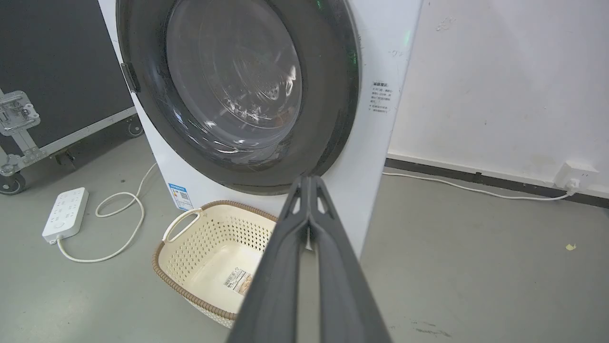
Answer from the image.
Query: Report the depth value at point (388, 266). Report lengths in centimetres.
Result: 65 centimetres
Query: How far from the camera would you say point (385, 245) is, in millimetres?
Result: 707 millimetres
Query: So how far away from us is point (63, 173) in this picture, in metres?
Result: 1.01 metres
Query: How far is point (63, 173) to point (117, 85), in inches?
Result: 18 inches
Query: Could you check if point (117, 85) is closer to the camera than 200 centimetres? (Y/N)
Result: Y
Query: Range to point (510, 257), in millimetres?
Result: 660 millimetres
